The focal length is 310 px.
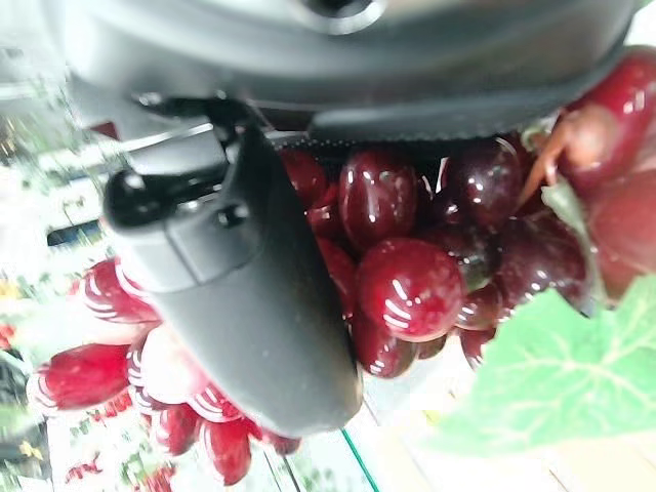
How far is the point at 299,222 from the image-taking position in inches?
2.67

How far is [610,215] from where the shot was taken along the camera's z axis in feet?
0.236

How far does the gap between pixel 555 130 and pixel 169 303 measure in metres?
0.099

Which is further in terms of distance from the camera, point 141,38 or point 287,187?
point 287,187

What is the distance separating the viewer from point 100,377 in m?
0.095

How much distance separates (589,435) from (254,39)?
0.107m

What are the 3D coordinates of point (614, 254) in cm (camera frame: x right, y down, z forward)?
(6.9, 0.0, 7.3)

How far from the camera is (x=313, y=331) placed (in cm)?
7.4

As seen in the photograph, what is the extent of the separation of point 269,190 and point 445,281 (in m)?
0.045

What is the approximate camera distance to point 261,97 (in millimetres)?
53

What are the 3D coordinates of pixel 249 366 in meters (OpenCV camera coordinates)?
(-0.018, 0.026, 0.072)

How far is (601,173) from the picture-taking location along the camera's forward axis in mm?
74

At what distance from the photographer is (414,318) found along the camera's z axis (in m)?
0.071

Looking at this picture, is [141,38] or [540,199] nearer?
[141,38]

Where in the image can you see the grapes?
(410,278)

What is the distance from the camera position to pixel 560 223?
81 millimetres

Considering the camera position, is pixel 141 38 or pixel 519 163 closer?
pixel 141 38

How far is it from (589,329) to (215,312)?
87 mm
